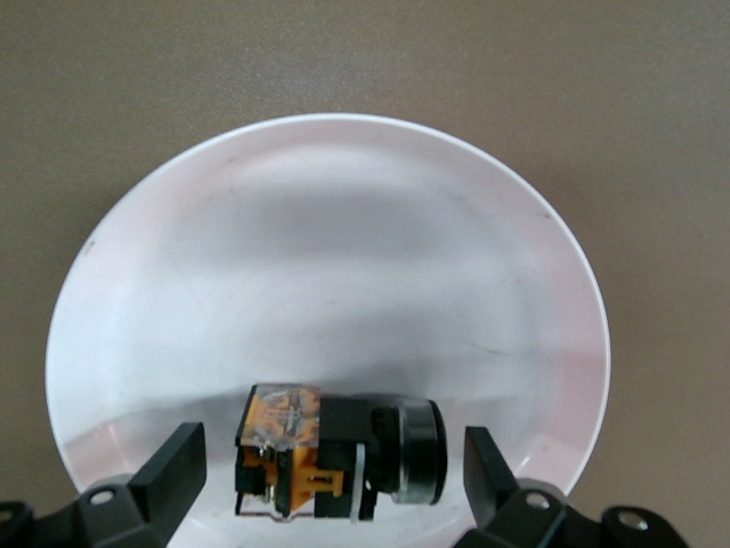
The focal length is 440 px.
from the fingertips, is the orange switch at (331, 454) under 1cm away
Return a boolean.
False
